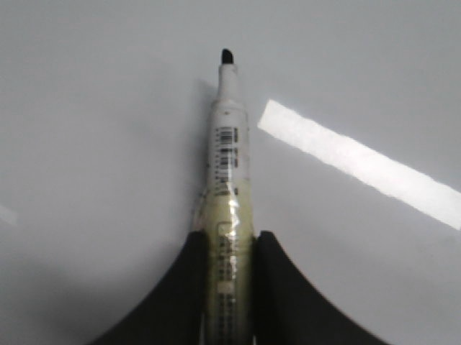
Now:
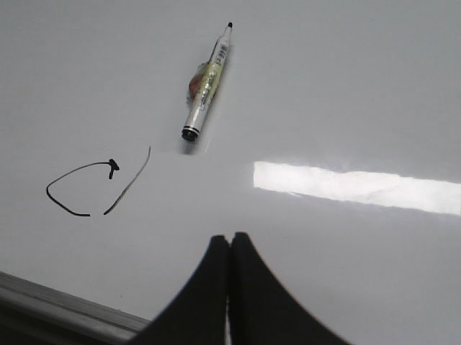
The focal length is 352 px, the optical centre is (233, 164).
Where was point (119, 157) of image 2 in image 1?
out of view
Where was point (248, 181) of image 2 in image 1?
out of view
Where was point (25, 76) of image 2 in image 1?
out of view
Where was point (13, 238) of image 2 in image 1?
out of view
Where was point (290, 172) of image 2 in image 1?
out of view
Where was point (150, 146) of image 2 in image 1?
out of view
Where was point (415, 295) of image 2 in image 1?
out of view
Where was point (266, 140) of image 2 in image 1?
out of view
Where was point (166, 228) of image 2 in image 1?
out of view
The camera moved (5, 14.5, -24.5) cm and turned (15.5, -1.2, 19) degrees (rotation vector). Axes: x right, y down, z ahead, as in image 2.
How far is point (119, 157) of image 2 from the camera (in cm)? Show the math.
In image 1: out of view, so can't triangulate
Depth by eye ≈ 35.1 cm
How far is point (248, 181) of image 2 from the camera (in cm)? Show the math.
In image 1: out of view, so can't triangulate
Depth by eye ≈ 32.0 cm
